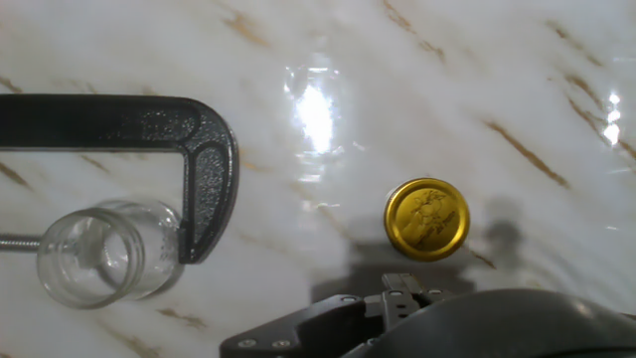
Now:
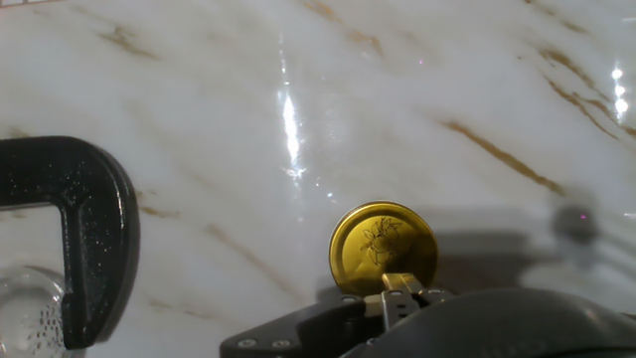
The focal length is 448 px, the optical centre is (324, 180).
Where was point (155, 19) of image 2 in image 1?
[269, 14]
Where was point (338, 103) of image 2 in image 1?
[405, 98]
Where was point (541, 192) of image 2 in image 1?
[551, 185]
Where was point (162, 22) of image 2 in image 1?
[274, 17]
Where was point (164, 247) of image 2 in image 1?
[256, 194]
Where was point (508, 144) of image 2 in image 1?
[532, 145]
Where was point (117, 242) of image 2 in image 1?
[224, 185]
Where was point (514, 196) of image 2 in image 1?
[532, 185]
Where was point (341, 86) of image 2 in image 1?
[409, 84]
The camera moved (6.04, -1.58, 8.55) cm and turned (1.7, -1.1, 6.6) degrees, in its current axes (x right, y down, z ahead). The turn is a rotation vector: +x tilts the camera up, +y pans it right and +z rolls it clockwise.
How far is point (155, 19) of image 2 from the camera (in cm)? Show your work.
In image 1: (269, 14)
Lens distortion: small
Without the rotation = (269, 14) rotated by (-1.7, 1.1, -6.6) degrees = (261, 36)
Shift in x = 261 - 155 = 106 px
Pixels from centre = 261 - 324 = -63 px
Depth = (focal length * move right - pixels from centre * move ahead) / shift = (448 * 6.04 - (-63) * 8.55) / 106 = (2705.92 - (-538.65)) / 106 = 3244.57 / 106 = 30.6 cm
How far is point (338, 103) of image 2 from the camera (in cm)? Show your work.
In image 1: (405, 98)
Lens distortion: small
Without the rotation = (405, 98) rotated by (-1.7, 1.1, -6.6) degrees = (404, 102)
Shift in x = 404 - 338 = 66 px
Pixels from centre = 404 - 324 = 80 px
Depth = (focal length * move right - pixels from centre * move ahead) / shift = (448 * 6.04 - 80 * 8.55) / 66 = (2705.92 - 684) / 66 = 2021.92 / 66 = 30.6 cm
